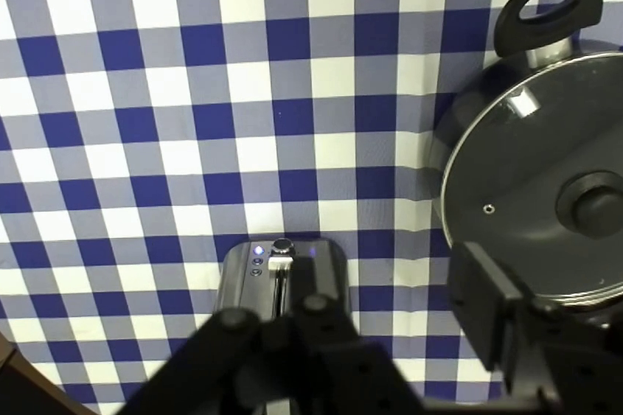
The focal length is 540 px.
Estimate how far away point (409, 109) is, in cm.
55.9
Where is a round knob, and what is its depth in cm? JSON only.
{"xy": [603, 208], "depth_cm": 43.5}
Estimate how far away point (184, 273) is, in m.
0.684
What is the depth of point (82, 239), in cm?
67.0
